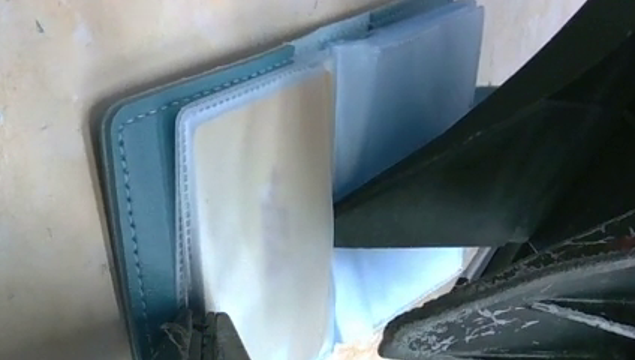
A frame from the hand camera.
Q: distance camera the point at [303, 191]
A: Approx. 0.170 metres
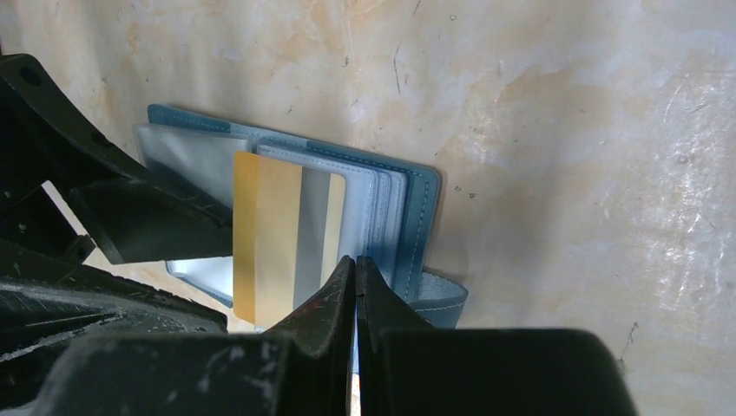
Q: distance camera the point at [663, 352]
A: Approx. 0.116 metres
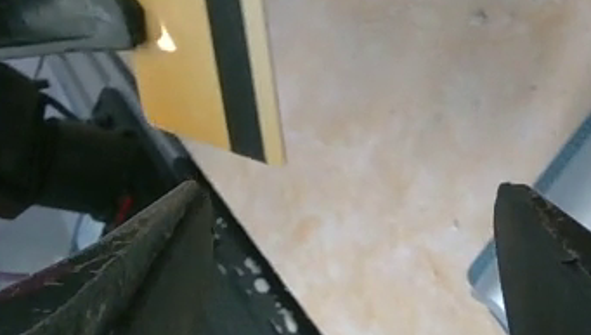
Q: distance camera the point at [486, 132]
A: Approx. 0.303 metres
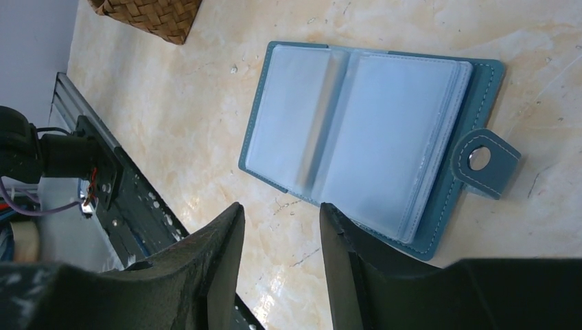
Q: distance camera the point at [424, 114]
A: Approx. 0.150 metres
